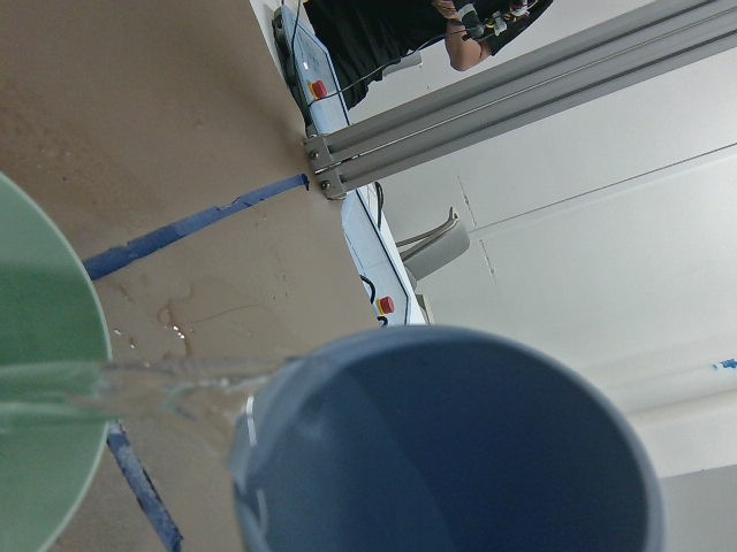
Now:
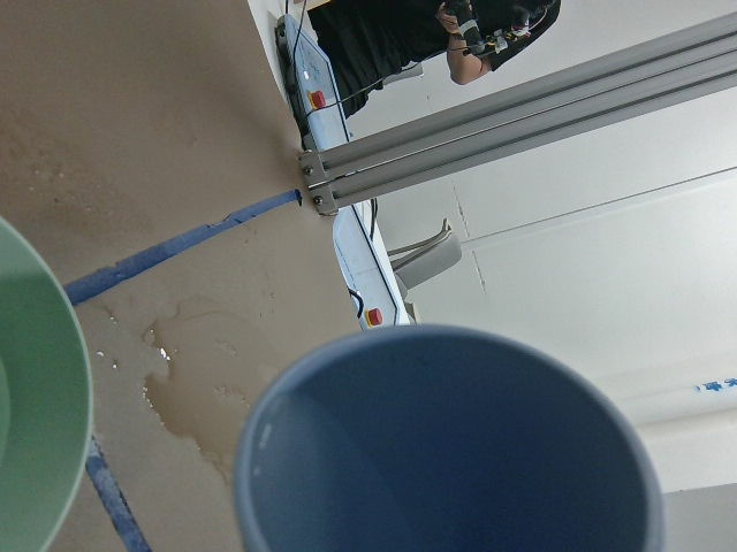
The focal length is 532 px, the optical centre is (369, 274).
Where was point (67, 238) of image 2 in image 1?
[77, 217]
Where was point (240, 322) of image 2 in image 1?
[254, 304]
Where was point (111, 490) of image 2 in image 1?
[134, 468]
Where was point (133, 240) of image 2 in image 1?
[143, 221]
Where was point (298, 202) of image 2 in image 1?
[306, 187]
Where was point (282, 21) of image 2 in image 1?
[279, 12]
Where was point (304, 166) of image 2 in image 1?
[309, 151]
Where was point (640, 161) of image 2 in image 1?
[646, 140]
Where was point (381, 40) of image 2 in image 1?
[379, 30]
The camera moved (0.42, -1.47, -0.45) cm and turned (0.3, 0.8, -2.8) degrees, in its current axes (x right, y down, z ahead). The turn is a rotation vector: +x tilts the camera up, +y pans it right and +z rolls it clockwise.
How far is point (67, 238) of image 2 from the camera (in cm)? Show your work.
Match in image 1: (77, 217)
Lens distortion: small
Without the rotation = (77, 217) rotated by (-0.3, -0.8, 2.8) degrees = (71, 205)
Shift in y = 205 − 238 = -33 px
Pixels from centre = 205 − 274 = -69 px
Depth = (focal length × move down − pixels from centre × move ahead) ÷ shift = (532 × (-1.47) − (-69) × (-0.45)) ÷ (-33) = (-782.04 − 31.05) ÷ (-33) = -813.09 ÷ (-33) = 24.6 cm
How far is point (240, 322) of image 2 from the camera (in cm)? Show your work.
Match in image 1: (254, 304)
Lens distortion: small
Without the rotation = (254, 304) rotated by (-0.3, -0.8, 2.8) degrees = (245, 301)
Shift in y = 301 − 322 = -21 px
Pixels from centre = 301 − 274 = 27 px
Depth = (focal length × move down − pixels from centre × move ahead) ÷ shift = (532 × (-1.47) − 27 × (-0.45)) ÷ (-21) = (-782.04 − (-12.15)) ÷ (-21) = -769.89 ÷ (-21) = 36.7 cm
